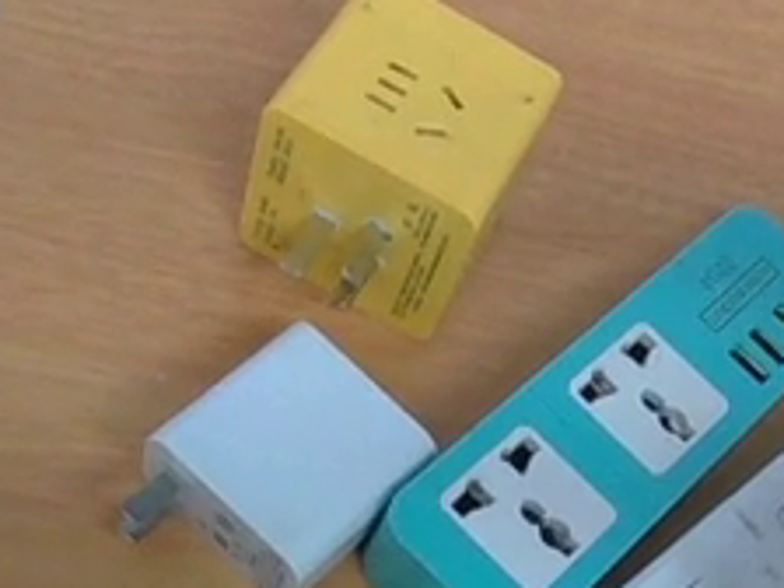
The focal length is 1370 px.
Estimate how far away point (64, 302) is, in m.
0.352
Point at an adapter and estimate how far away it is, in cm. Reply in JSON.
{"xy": [558, 481], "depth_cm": 34.0}
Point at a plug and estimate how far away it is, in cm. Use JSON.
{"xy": [295, 453], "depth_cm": 32.4}
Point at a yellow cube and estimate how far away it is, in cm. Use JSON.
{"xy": [404, 127], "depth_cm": 33.5}
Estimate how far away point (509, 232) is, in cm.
40.7
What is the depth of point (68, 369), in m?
0.344
